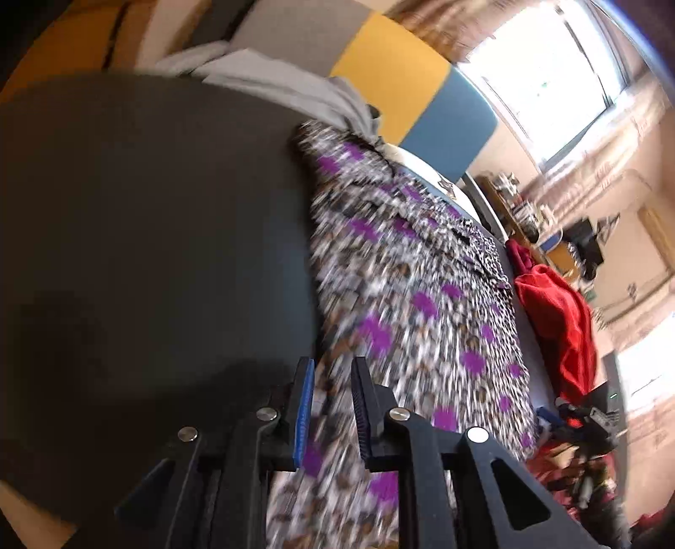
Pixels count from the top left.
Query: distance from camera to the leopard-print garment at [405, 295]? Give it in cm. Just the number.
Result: 23.0
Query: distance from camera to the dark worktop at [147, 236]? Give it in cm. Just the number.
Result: 15.4
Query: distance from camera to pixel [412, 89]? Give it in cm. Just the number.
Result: 70.8
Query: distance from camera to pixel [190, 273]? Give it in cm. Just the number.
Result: 16.1
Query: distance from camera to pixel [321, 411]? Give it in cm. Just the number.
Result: 14.6
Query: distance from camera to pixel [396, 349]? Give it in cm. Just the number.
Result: 19.4
